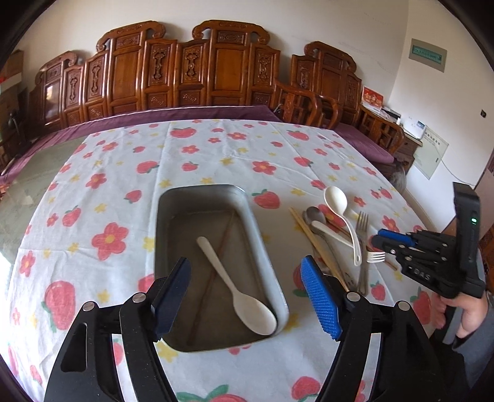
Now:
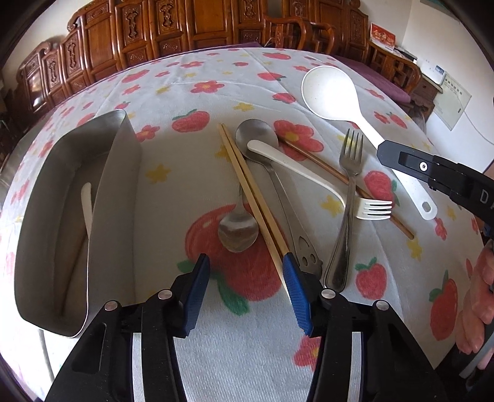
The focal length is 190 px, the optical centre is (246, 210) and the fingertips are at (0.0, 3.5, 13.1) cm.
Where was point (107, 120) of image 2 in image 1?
[218, 189]
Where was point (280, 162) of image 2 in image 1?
[329, 234]
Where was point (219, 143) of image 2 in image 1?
[293, 220]
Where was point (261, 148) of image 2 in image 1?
[319, 226]
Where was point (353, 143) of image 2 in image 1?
[362, 220]
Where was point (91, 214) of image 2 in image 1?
[220, 263]
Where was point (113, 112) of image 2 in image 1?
[226, 185]
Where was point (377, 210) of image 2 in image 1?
[377, 257]
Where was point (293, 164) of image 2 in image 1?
[335, 235]
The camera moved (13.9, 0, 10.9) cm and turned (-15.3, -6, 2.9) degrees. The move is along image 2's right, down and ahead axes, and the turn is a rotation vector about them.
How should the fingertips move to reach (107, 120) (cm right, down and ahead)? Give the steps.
Match in image 1: (218, 189)
Lens distortion: too large to triangulate
Depth by eye ≈ 15.0 cm
Right of the camera ≈ -15.3 cm
Down from the camera ≈ -9.9 cm
From the fingertips = (right, down, depth) - fingertips = (-15.3, -9.9, 15.0) - (0.0, 3.5, 13.1) = (-15.3, -13.4, 1.9) cm
Between the fingers? no
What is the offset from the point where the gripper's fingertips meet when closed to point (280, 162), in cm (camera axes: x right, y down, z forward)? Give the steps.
Match in image 1: (329, 234)
Lens distortion: too large to triangulate
Depth by eye ≈ 16.8 cm
Right of the camera ≈ 3.1 cm
Down from the camera ≈ -4.4 cm
From the fingertips = (right, down, depth) - fingertips = (3.1, -4.4, 16.8) - (0.0, 3.5, 13.1) = (3.1, -7.9, 3.7) cm
Between the fingers? no
